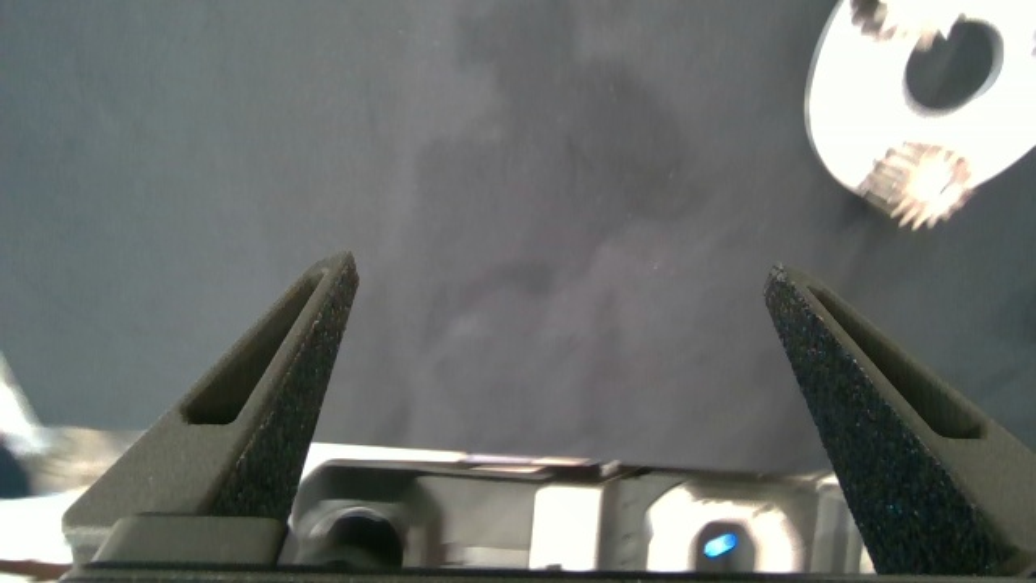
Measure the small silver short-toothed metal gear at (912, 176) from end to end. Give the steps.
True size ≈ 4.4 cm
Endpoints: (886, 156), (955, 209)
Size in the image = √((955 - 886)² + (209 - 156)²) = 87 px
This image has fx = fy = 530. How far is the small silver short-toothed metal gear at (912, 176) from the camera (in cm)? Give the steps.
Distance = focal length × true size / size in the image = 530 × 4.4 / 87 = 26.8 cm
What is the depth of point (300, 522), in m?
0.467
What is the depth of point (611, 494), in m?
0.507
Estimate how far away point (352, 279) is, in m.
0.125
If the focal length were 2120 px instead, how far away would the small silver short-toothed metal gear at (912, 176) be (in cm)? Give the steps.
Distance = focal length × true size / size in the image = 2120 × 4.4 / 87 = 107.2 cm
